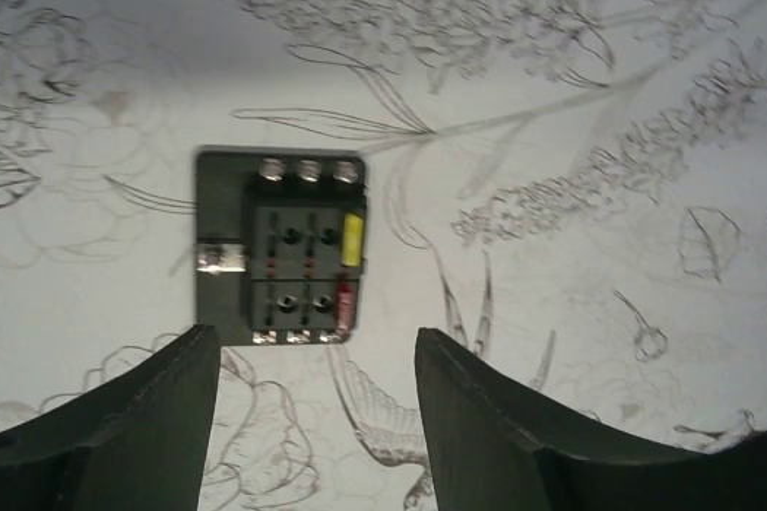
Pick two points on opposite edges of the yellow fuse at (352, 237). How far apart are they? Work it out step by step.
Real span ≈ 2.1 cm
Endpoints: (350, 266), (354, 215)
Span in pixels = √((354 - 350)² + (266 - 215)²) = 51 px
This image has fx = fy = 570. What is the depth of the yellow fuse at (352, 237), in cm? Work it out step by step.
Distance from the camera = focal length · real span / span in pixels = 570 · 2.1 / 51 = 23.5 cm
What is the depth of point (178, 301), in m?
0.249
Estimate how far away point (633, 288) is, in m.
0.291
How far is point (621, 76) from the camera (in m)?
0.248
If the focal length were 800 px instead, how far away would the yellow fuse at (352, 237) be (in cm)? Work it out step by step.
Distance from the camera = focal length · real span / span in pixels = 800 · 2.1 / 51 = 32.9 cm
